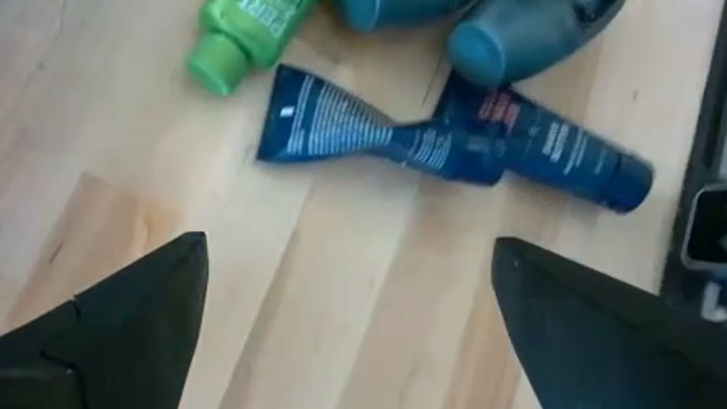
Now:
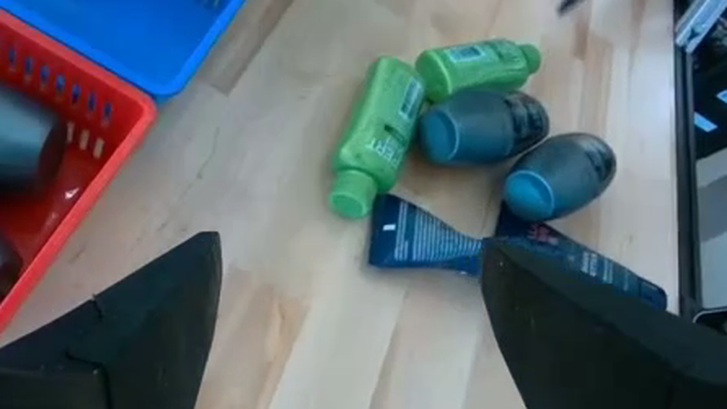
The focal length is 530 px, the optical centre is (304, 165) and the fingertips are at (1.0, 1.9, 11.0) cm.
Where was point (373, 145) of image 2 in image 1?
[246, 4]
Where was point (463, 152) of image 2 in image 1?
[390, 11]
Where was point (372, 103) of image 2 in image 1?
out of view
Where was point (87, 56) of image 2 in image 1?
out of view
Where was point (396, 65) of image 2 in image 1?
out of view
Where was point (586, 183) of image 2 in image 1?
[556, 36]
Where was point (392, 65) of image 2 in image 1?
out of view
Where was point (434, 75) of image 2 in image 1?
out of view
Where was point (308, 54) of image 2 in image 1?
out of view
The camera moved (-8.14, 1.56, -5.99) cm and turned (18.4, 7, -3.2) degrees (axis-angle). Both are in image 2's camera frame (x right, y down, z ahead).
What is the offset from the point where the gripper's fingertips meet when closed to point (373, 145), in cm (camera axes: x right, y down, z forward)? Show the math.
Match in image 1: (246, 4)
Lens distortion: small
Without the rotation = (246, 4) rotated by (-18.4, -7, 3.2) degrees = (187, 173)
Disparity in x = 187 - 373 = -186 px
Pixels from centre = 187 - 304 = -117 px
Depth = (focal length * move right - pixels from centre * move ahead) / disparity = (530 * (-8.14) - (-117) * (-5.99)) / (-186) = (-4314.2 - 700.83) / (-186) = -5015.03 / (-186) = 27.0 cm
Right of the camera = (x - centre x) * depth / focal length = (373 - 304) * 27.0 / 530 = 3.5 cm
Down from the camera = (y - centre y) * depth / focal length = (145 - 165) * 27.0 / 530 = -1.0 cm
Offset = (right, down, depth) - fingertips = (3.5, -1.0, 27.0) - (1.0, 1.9, 11.0) = (2.5, -2.9, 16.0) cm
Would the fingertips close on that exact spot? no
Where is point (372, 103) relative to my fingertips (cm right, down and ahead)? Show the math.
Match in image 1: out of view, so can't triangulate
Estimated depth ≈ 29.5 cm
Right of the camera = (x - centre x) * depth / focal length = (372 - 304) * 29.5 / 530 = 3.8 cm
Down from the camera = (y - centre y) * depth / focal length = (103 - 165) * 29.5 / 530 = -3.5 cm
Offset = (right, down, depth) - fingertips = (3.8, -3.5, 29.5) - (1.0, 1.9, 11.0) = (2.8, -5.4, 18.5) cm
Would the fingertips close on that exact spot? no
